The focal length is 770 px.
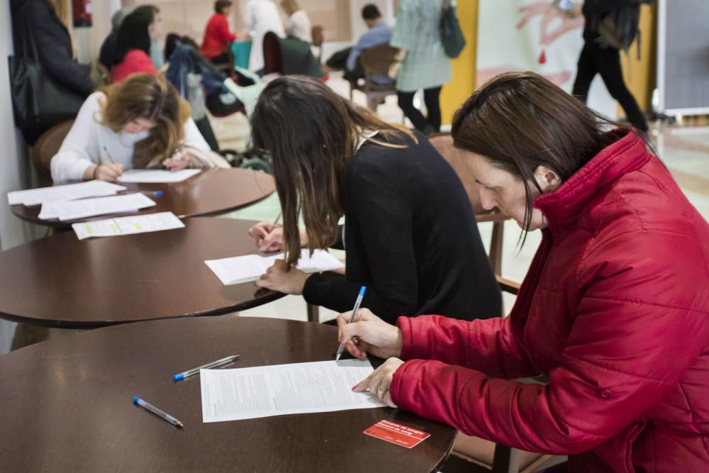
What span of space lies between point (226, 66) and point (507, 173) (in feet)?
25.2

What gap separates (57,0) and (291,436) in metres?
3.90

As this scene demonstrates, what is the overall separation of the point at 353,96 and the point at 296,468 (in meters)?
9.01

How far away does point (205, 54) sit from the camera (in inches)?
335

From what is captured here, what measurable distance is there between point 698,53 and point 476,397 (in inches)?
327

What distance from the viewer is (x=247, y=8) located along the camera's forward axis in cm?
765

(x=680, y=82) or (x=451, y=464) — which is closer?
(x=451, y=464)

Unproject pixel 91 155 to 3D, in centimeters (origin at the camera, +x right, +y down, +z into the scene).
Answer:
(-119, -37, 351)

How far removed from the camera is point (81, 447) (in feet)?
3.76

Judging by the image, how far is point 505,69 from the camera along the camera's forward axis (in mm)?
8539

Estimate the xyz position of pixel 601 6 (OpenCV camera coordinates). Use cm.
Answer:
(206, -191, 644)

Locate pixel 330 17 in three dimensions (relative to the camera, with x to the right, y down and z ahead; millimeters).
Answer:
(-367, -3382, 11938)

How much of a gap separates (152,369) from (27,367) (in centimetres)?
24

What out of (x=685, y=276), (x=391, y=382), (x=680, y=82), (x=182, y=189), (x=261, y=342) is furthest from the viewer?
(x=680, y=82)

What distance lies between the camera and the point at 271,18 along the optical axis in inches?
299

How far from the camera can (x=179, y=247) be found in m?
2.25

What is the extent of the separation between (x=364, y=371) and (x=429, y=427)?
225 mm

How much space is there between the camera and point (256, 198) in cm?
291

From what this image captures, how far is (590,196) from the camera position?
3.73 feet

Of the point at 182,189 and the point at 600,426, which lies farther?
the point at 182,189

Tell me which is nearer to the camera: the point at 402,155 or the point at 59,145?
the point at 402,155

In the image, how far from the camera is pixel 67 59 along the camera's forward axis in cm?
430

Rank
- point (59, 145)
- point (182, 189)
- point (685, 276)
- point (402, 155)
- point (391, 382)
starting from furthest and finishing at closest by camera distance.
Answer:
point (59, 145)
point (182, 189)
point (402, 155)
point (391, 382)
point (685, 276)
